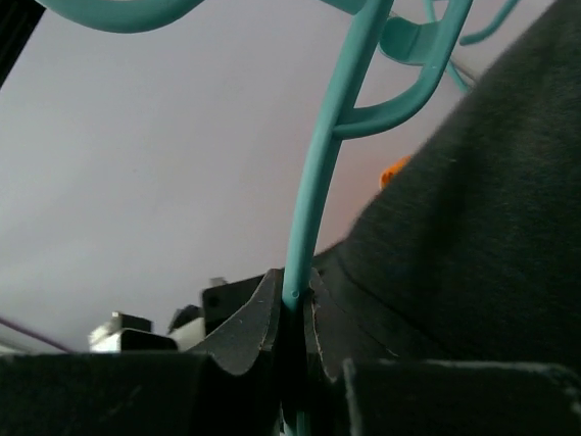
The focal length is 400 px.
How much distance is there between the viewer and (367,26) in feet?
0.293

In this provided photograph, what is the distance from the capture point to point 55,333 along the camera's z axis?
840 millimetres

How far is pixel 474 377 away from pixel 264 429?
0.038 metres

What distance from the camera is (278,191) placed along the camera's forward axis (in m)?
0.914

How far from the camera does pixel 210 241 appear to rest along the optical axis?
89.1 centimetres

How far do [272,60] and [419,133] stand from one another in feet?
1.302

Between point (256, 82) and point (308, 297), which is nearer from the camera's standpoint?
point (308, 297)

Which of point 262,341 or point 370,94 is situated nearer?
point 262,341

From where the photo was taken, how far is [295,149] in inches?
35.92

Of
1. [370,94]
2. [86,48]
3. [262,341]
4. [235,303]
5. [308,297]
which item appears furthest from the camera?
[370,94]

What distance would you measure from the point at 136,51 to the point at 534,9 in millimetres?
761

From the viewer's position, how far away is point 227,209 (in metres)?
0.892

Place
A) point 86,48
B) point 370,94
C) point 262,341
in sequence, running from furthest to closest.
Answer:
1. point 370,94
2. point 86,48
3. point 262,341

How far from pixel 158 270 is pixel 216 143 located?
0.301 metres

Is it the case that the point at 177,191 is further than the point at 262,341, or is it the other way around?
the point at 177,191

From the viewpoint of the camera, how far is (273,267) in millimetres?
929

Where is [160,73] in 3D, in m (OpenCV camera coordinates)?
(-0.268, -0.300, 0.835)

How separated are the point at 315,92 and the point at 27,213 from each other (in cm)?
65.2

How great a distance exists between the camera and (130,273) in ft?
2.824

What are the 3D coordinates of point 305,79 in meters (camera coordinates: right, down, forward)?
(0.035, -0.313, 0.901)

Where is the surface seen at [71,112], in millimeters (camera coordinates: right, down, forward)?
(-436, -210, 808)

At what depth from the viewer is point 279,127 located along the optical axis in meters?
0.899

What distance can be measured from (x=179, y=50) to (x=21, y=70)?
0.981 ft
